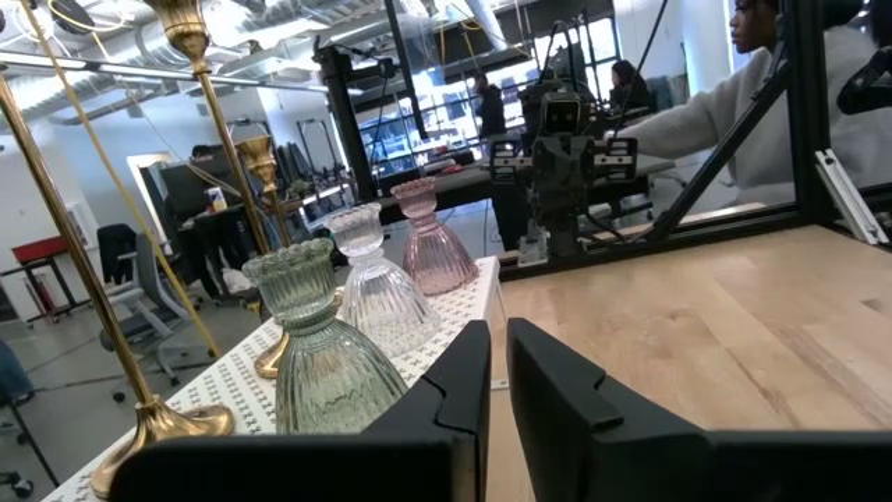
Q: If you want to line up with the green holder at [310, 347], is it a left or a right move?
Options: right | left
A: left
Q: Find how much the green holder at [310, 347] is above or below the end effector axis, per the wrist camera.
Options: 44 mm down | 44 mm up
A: 44 mm down
